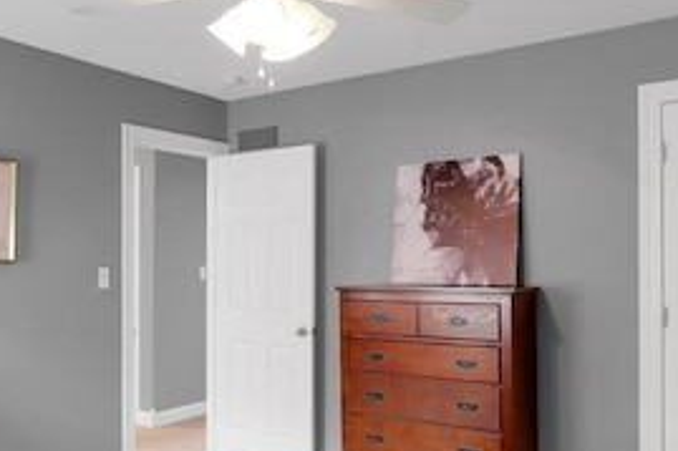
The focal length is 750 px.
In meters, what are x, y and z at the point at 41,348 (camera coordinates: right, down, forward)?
(-1.50, 0.62, 3.58)

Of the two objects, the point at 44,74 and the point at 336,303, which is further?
the point at 336,303

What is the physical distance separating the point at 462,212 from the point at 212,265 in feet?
5.53

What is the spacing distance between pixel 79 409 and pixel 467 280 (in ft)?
7.02

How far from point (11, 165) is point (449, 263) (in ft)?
7.52

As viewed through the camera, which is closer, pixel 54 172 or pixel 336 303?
pixel 54 172

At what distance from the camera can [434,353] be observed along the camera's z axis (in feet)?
11.8

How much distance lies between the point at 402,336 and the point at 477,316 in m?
0.39

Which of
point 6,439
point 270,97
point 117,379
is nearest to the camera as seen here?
point 6,439

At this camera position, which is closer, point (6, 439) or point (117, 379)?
point (6, 439)

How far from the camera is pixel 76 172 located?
12.5 feet

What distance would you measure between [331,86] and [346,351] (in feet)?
5.31

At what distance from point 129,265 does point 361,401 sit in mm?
1487

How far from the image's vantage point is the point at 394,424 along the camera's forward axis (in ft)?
12.1

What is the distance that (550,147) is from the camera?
3842mm

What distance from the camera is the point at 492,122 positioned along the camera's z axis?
4.00m

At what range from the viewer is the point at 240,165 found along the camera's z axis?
471 cm

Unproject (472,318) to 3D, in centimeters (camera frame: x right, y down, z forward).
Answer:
(59, 43, 354)

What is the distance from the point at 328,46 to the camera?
3.79 metres

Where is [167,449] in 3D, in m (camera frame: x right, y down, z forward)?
(-1.19, 1.55, 5.00)

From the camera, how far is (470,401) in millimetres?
3504

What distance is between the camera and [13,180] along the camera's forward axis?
136 inches

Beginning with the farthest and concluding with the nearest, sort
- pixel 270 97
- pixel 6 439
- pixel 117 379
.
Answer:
pixel 270 97 > pixel 117 379 > pixel 6 439
